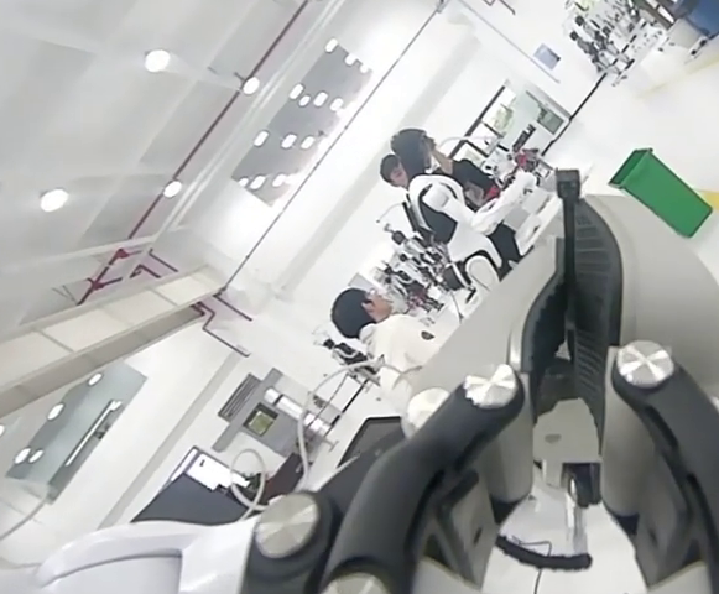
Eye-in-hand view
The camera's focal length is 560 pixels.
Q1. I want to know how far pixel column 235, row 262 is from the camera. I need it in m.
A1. about 7.623 m

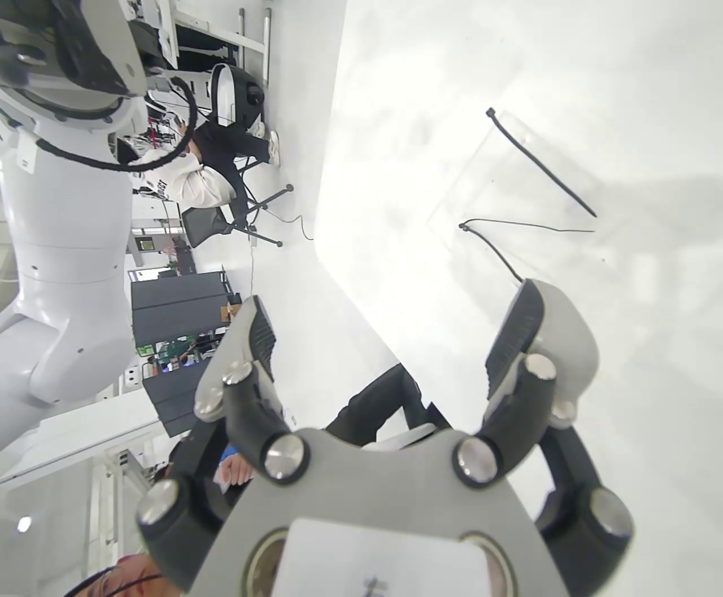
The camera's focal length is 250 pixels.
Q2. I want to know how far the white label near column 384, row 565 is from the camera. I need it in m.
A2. about 0.044 m

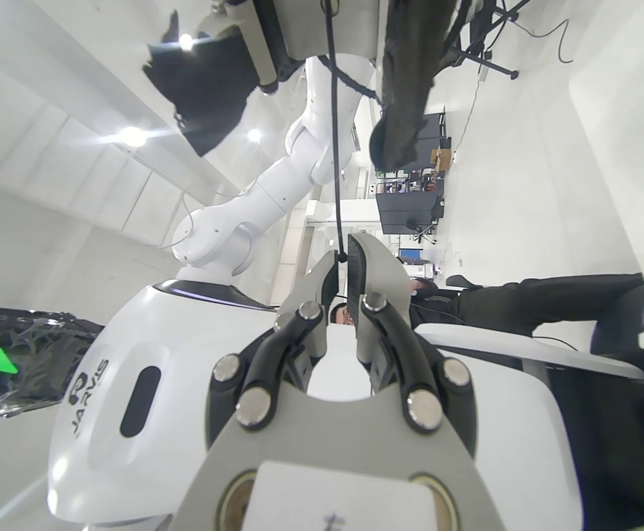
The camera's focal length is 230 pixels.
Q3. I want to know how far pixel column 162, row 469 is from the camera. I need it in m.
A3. about 0.249 m

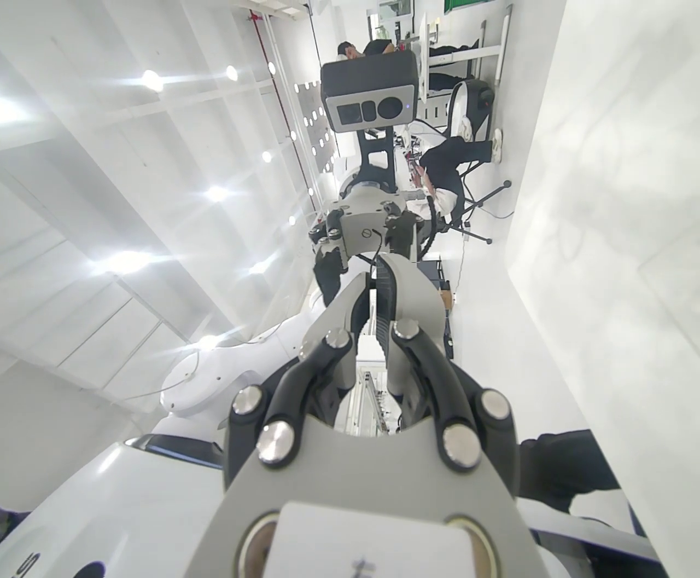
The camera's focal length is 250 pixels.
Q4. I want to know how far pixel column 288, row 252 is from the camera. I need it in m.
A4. about 5.707 m

